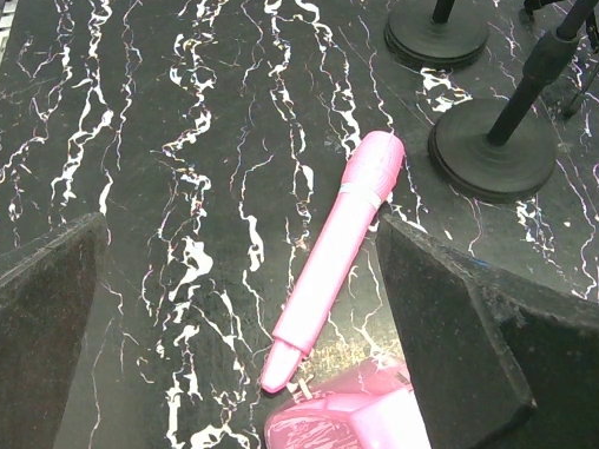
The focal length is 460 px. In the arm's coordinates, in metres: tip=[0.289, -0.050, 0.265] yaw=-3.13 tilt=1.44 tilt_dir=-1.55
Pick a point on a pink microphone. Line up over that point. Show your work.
Pink microphone: pixel (372, 169)
Where the gripper would land: (265, 357)
Error right in the picture ~ 0.094 m
Error up in the picture ~ 0.146 m
Picture right, in the arm's axes = (cos(yaw), sin(yaw)) = (cos(-3.13), sin(-3.13)) = (-1.000, -0.012)
Picture up, in the arm's axes = (-sin(yaw), cos(yaw)) = (0.012, -1.000)
Move = error right * picture right + error up * picture up = 0.094 * (-1.000, -0.012) + 0.146 * (0.012, -1.000) = (-0.092, -0.147) m
Goal = tip + move = (0.289, -0.050) + (-0.092, -0.147) = (0.197, -0.197) m
Distance to move = sqrt((-0.092)**2 + (-0.147)**2) = 0.173 m
Lined up before moving (within 0.02 m)? 0.173 >= 0.02, so no
